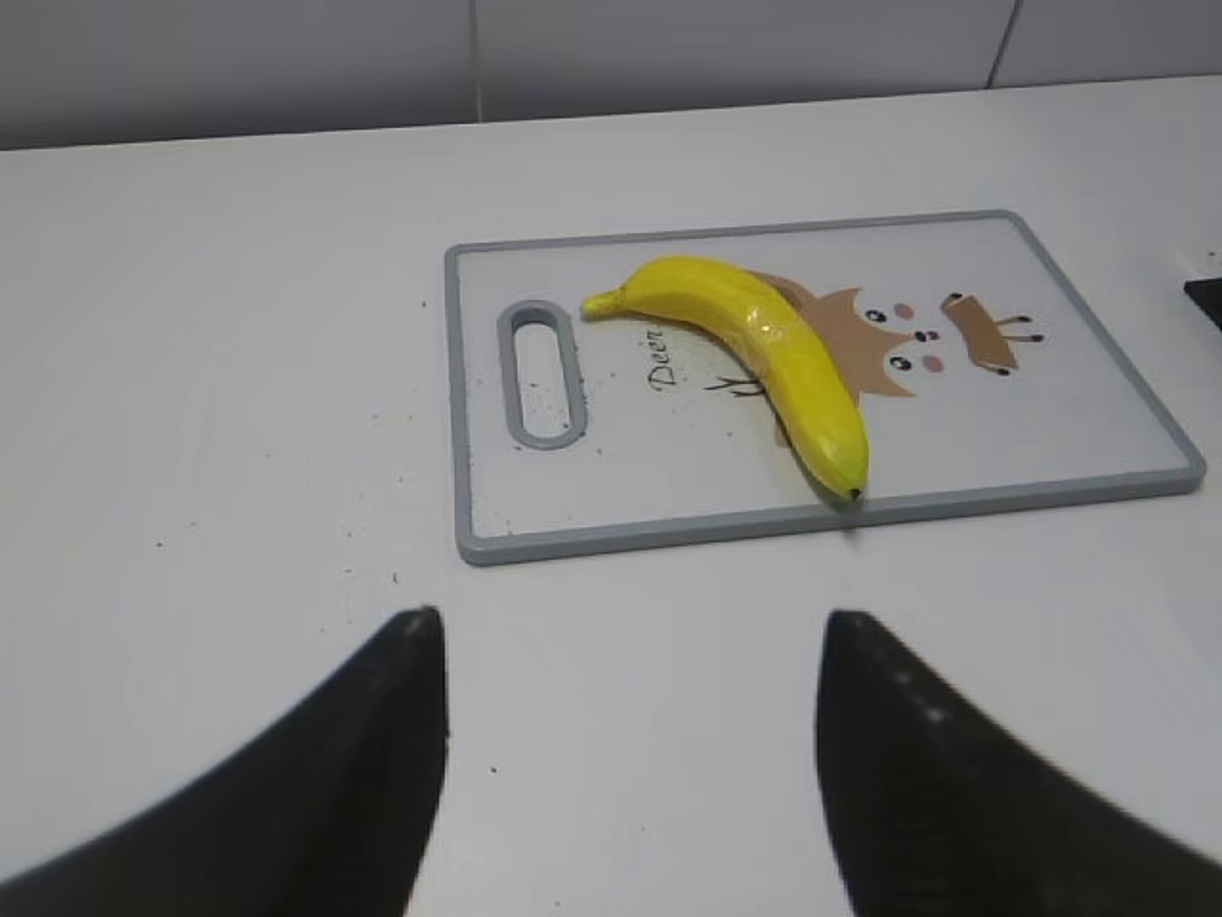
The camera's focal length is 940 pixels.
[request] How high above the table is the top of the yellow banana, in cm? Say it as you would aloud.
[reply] four centimetres
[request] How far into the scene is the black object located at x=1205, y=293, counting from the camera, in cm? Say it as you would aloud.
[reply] fifty-four centimetres
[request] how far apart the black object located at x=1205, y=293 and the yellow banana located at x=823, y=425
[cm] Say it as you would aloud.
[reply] twenty-nine centimetres
